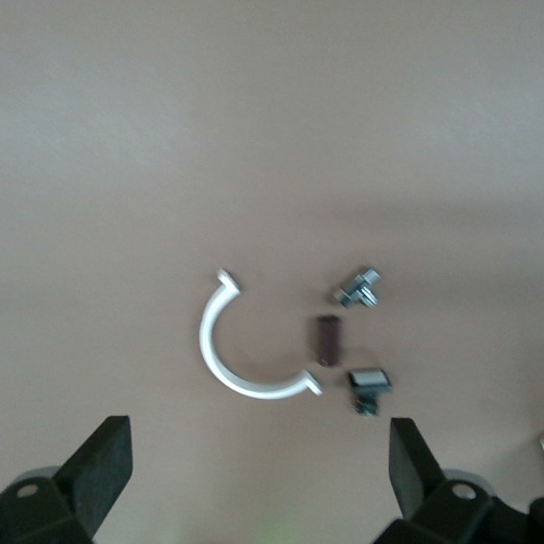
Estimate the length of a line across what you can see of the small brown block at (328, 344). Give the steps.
Real size ≈ 6.6 cm
Endpoints: (328, 315), (328, 366)
Size in pixels = 366 - 315 = 51 px
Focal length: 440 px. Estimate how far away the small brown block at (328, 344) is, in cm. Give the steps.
Distance from the camera = focal length * real size / size in pixels = 440 * 6.6 / 51 = 56.9 cm
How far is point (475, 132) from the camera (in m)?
0.527
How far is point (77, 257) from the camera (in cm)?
52.1
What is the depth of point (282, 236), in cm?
53.7
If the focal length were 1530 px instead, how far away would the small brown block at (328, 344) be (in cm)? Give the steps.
Distance from the camera = focal length * real size / size in pixels = 1530 * 6.6 / 51 = 198.0 cm
